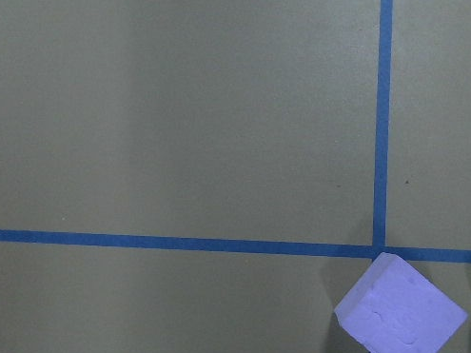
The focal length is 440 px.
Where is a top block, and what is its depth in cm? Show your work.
Location: (394, 311)
Edge pixels: (368, 349), (427, 281)
Size in pixels = sqrt((427 - 368)^2 + (349 - 281)^2) = 90 px
Real size ≈ 5.9 cm
Distance from the camera = focal length * real size / size in pixels = 440 * 5.9 / 90 = 28.8 cm
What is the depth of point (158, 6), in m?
0.381
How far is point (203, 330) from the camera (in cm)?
35.5
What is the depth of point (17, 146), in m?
0.380
